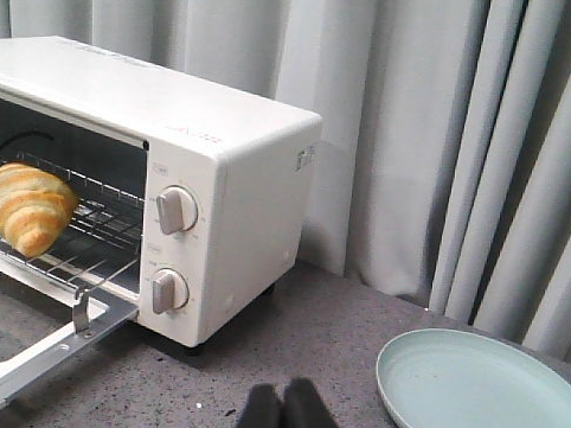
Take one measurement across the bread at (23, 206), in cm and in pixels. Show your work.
Real span: about 7.2 cm
Opposite edges: (1, 236), (49, 174)
Span in the image = sqrt((49 - 1)^2 + (236 - 174)^2) = 78 px
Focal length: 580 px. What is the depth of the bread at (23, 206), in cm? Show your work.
Distance = focal length * real span / span in the image = 580 * 7.2 / 78 = 53.5 cm
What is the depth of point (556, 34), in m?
0.574
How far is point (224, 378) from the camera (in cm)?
52.7
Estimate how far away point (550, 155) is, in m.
0.597
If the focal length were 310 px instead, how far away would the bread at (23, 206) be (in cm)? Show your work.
Distance = focal length * real span / span in the image = 310 * 7.2 / 78 = 28.6 cm
